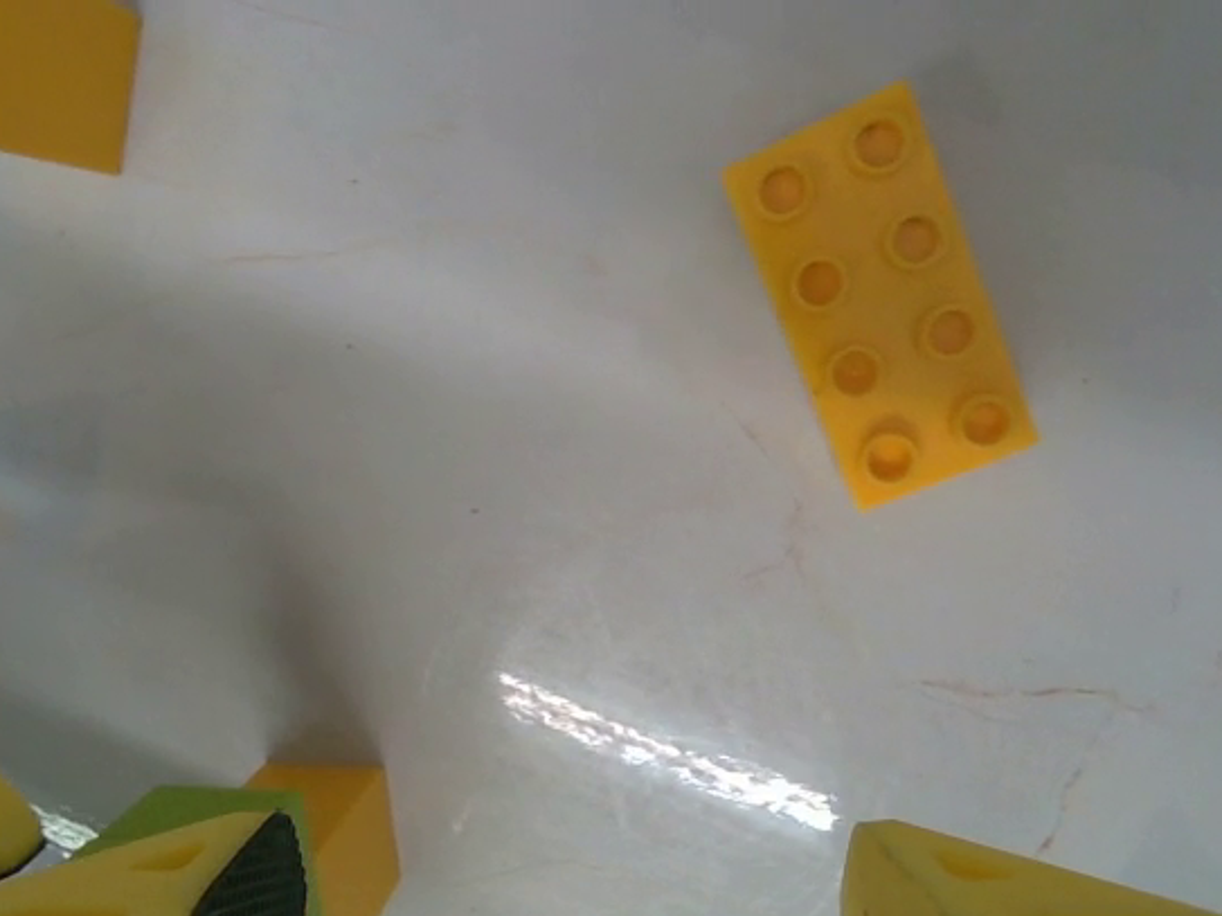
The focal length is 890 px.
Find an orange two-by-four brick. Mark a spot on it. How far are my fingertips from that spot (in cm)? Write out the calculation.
Where the fingertips would meet: pixel (568, 856), depth: about 9.4 cm
Orange two-by-four brick: pixel (876, 293), depth: about 14.6 cm
Ahead = object depth - fingertip depth = 14.6 - 9.4 = 5.2 cm
Right of the fingertips: about 5.2 cm
Down from the fingertips: about -7.5 cm
Straight-line distance = sqrt(ahead^2 + right^2 + down^2) = sqrt(5.2^2 + 5.2^2 + (-7.5)^2) = 10.5 cm
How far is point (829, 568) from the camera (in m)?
0.179
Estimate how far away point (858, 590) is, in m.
0.179
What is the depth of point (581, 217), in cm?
17.1
